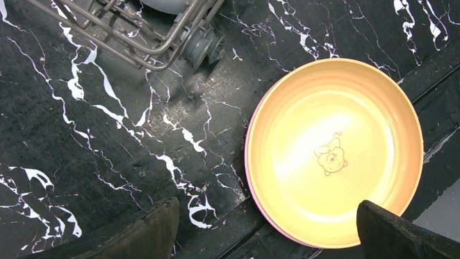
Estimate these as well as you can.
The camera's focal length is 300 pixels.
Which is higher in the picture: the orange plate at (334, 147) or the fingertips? the orange plate at (334, 147)
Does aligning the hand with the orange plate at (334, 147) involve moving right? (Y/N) Y
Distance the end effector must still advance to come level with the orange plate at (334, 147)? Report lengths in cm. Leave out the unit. 15.4
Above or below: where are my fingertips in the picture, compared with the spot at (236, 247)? above
